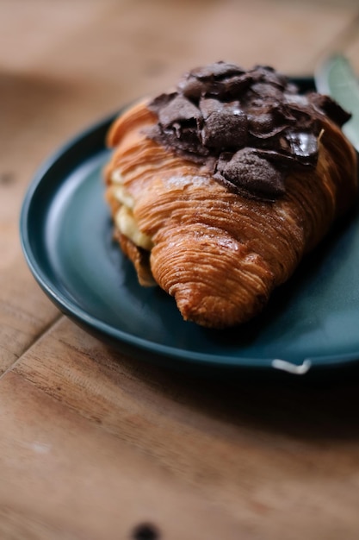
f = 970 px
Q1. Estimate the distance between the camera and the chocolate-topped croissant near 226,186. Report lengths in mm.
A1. Around 353mm

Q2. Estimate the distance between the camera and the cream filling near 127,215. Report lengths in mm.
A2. Around 381mm

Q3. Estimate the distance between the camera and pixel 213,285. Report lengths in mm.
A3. Around 339mm

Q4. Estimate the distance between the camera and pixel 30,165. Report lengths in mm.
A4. Around 481mm

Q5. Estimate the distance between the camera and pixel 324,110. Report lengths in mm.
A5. Around 385mm

